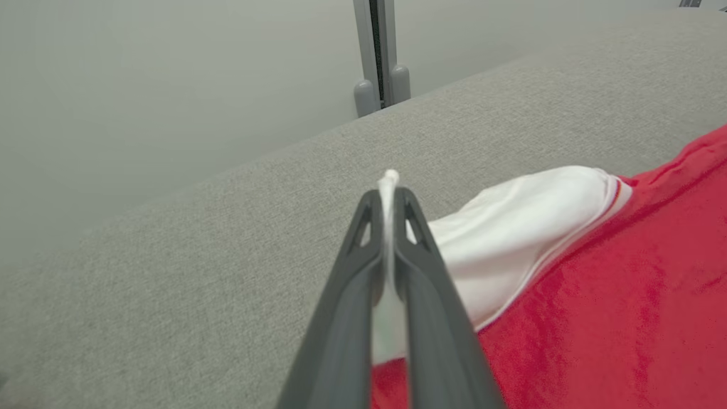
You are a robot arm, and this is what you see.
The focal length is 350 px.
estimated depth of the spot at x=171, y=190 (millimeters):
623
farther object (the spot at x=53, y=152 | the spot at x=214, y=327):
spot at x=53, y=152
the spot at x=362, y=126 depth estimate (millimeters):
341
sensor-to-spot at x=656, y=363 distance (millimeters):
142
